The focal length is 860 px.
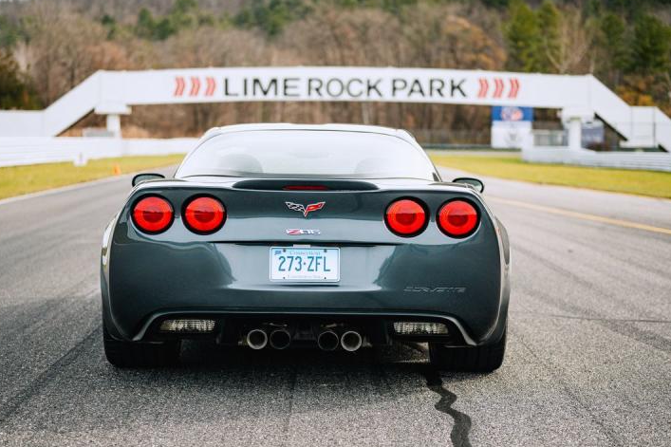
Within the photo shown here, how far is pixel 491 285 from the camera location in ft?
13.4

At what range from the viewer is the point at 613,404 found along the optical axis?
396 centimetres

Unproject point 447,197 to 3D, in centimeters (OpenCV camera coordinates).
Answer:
(53, -12, 409)

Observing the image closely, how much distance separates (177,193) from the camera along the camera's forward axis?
13.2ft

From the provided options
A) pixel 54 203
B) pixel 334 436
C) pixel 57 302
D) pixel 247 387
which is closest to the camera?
pixel 334 436

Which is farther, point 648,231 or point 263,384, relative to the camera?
point 648,231

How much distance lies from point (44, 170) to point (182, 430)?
2677cm

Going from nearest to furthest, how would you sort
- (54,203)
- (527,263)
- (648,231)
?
(527,263)
(648,231)
(54,203)

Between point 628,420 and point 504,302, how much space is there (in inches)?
30.9

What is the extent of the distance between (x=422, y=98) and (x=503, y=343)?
40.4 metres

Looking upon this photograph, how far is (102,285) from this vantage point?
13.8 feet

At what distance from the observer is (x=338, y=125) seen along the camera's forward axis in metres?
5.77

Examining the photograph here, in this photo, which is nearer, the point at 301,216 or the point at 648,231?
the point at 301,216

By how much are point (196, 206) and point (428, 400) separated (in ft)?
4.59

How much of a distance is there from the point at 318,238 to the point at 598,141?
218ft

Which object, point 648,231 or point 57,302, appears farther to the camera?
point 648,231

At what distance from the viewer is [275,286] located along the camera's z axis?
3870 mm

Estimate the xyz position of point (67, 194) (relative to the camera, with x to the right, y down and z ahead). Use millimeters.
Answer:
(-5932, -653, 18912)

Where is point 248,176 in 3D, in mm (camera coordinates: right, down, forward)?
(-439, -239, 4320)

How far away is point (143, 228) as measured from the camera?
4.03m

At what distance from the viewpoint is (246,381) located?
14.0 ft

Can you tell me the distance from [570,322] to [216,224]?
2964mm

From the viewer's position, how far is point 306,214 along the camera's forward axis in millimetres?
3918
